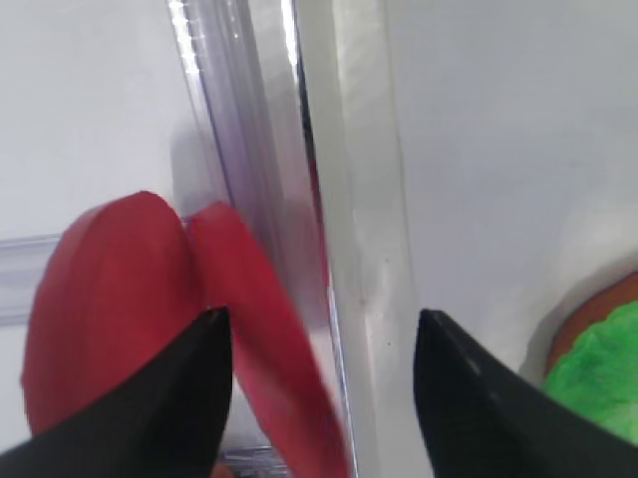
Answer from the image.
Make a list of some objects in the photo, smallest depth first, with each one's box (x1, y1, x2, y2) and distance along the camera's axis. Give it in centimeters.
red plastic object: [23, 193, 349, 478]; 11.4 cm
clear plastic container: [0, 0, 342, 450]; 14.6 cm
brown bowl: [545, 273, 638, 375]; 16.1 cm
green lettuce: [543, 302, 638, 445]; 16.2 cm

